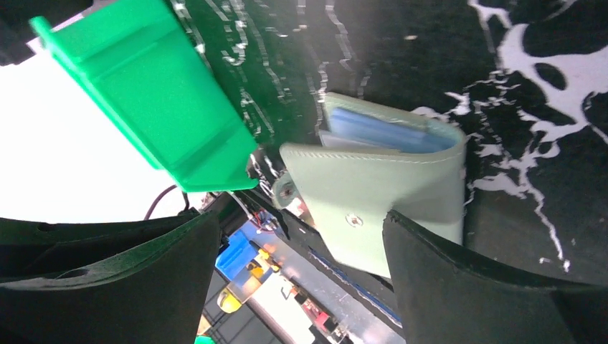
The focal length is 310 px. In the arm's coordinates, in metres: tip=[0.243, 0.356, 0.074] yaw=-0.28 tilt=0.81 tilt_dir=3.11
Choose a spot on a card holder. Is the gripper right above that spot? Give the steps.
Card holder: pixel (355, 180)
Going straight down, the gripper lands at: (314, 188)
Error right in the image ≈ 0.016 m
Error up in the image ≈ 0.016 m
Image right, in the arm's axes = (cos(yaw), sin(yaw)) = (cos(-0.28), sin(-0.28)) = (0.961, -0.276)
Image up, in the arm's axes = (-sin(yaw), cos(yaw)) = (0.276, 0.961)
Move = error right * image right + error up * image up = 0.016 * (0.961, -0.276) + 0.016 * (0.276, 0.961) = (0.020, 0.011) m
Goal = tip + move = (0.243, 0.356) + (0.020, 0.011) = (0.263, 0.367) m
Distance to move = sqrt(0.020^2 + 0.011^2) = 0.023 m
Lined up (within 0.02 m)? 0.023 >= 0.02, so no
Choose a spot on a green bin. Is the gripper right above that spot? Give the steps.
Green bin: pixel (123, 50)
Going straight down, the gripper lands at: (314, 188)
Error right in the image ≈ -0.161 m
Error up in the image ≈ 0.000 m
Image right, in the arm's axes = (cos(yaw), sin(yaw)) = (cos(-0.28), sin(-0.28)) = (0.961, -0.276)
Image up, in the arm's axes = (-sin(yaw), cos(yaw)) = (0.276, 0.961)
Move = error right * image right + error up * image up = -0.161 * (0.961, -0.276) + 0.000 * (0.276, 0.961) = (-0.155, 0.044) m
Goal = tip + move = (0.243, 0.356) + (-0.155, 0.044) = (0.088, 0.400) m
Distance to move = sqrt((-0.155)^2 + 0.044^2) = 0.161 m
Lined up (within 0.02 m)? 0.161 >= 0.02, so no
